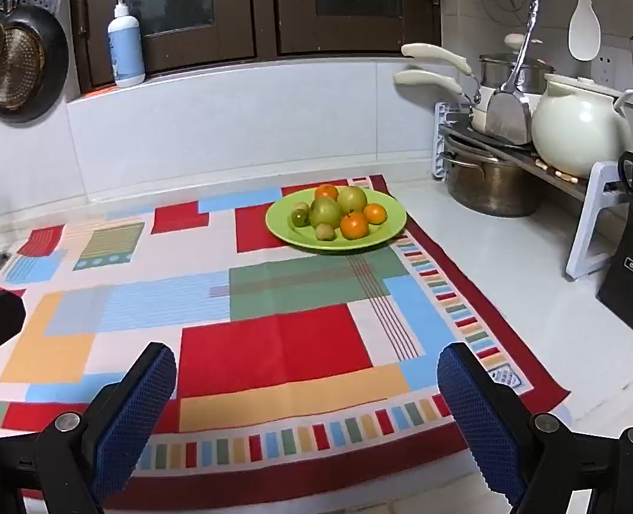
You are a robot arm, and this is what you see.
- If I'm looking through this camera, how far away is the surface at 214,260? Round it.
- 50cm
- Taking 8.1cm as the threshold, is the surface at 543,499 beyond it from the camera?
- No
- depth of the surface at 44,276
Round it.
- 48cm
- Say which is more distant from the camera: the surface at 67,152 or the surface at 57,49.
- The surface at 67,152
